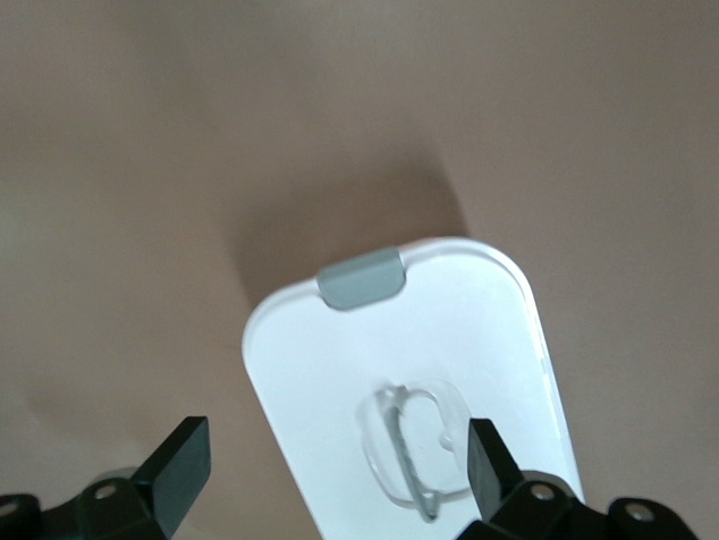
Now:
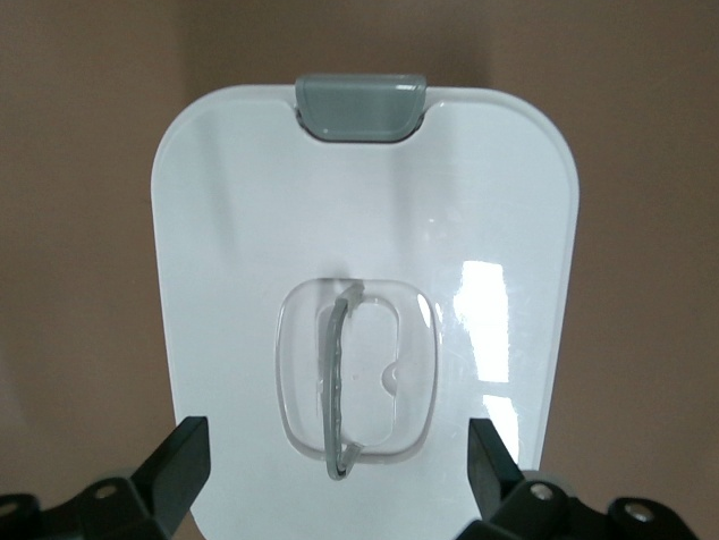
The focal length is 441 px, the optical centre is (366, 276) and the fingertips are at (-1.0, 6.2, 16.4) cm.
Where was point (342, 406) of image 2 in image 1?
[417, 468]
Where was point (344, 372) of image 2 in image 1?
[411, 446]
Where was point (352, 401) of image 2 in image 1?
[424, 463]
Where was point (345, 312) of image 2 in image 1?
[398, 409]
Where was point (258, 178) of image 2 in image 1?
[312, 345]
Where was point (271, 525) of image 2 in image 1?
out of view
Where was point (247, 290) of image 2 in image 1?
[329, 413]
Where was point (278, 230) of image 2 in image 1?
[336, 372]
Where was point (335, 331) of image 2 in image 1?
[396, 423]
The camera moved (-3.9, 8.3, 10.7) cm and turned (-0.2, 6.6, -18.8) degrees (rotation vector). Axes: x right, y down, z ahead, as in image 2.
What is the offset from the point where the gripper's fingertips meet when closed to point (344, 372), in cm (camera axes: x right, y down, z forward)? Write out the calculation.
Match in image 1: (411, 446)
Lens distortion: small
Without the rotation = (411, 446) rotated by (0.2, -6.6, 18.8) degrees = (304, 442)
Shift in y = 442 - 372 = 70 px
Pixels from centre = 442 - 276 = 166 px
Depth = (focal length * move down - pixels from centre * move ahead) / shift = (441 * 8.3 - 166 * 10.7) / 70 = (3660.3 - 1776.2) / 70 = 1884.1 / 70 = 26.9 cm
Right of the camera = (x - centre x) * depth / focal length = (344 - 366) * 26.9 / 441 = -1.3 cm
Down from the camera = (y - centre y) * depth / focal length = (372 - 276) * 26.9 / 441 = 5.9 cm
From the fingertips = (right, down, depth) - fingertips = (-1.3, 5.9, 26.9) - (-1.0, 6.2, 16.4) = (-0.3, -0.3, 10.5) cm
Would closing now pinch that exact spot? no
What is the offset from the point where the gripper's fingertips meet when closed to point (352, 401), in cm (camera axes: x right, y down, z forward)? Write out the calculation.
Match in image 1: (424, 463)
Lens distortion: small
Without the rotation = (424, 463) rotated by (0.2, -6.6, 18.8) degrees = (311, 462)
Shift in y = 462 - 401 = 61 px
Pixels from centre = 462 - 276 = 186 px
Depth = (focal length * move down - pixels from centre * move ahead) / shift = (441 * 8.3 - 186 * 10.7) / 61 = (3660.3 - 1990.2) / 61 = 1670.1 / 61 = 27.4 cm
Right of the camera = (x - centre x) * depth / focal length = (352 - 366) * 27.4 / 441 = -0.9 cm
Down from the camera = (y - centre y) * depth / focal length = (401 - 276) * 27.4 / 441 = 7.8 cm
From the fingertips = (right, down, depth) - fingertips = (-0.9, 7.8, 27.4) - (-1.0, 6.2, 16.4) = (0.1, 1.6, 11.0) cm
Would closing now pinch that exact spot? no
